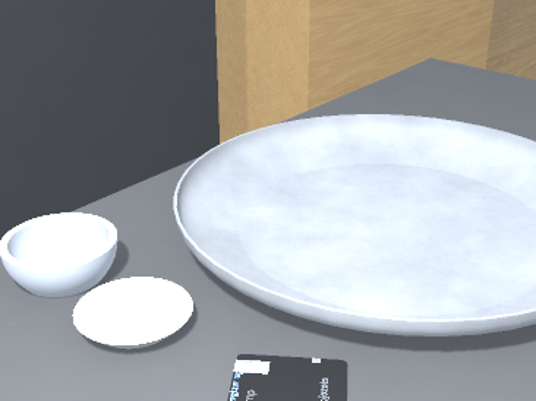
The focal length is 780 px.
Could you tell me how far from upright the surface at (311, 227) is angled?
90°
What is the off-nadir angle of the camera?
63°
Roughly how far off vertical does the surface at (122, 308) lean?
88°
